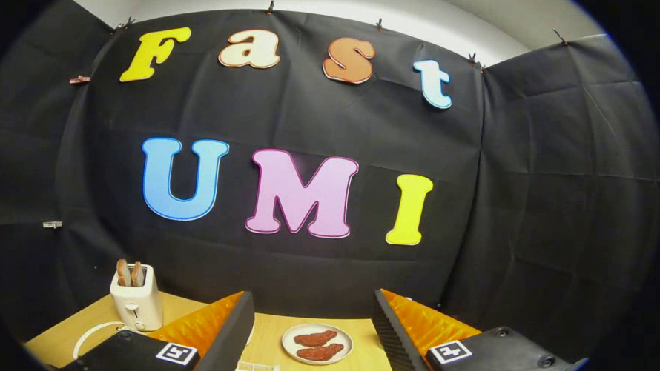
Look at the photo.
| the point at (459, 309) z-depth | 85.3cm |
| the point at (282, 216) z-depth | 75.4cm |
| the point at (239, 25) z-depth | 70.1cm |
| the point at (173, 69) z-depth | 65.3cm |
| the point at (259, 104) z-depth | 73.1cm |
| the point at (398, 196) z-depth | 84.6cm |
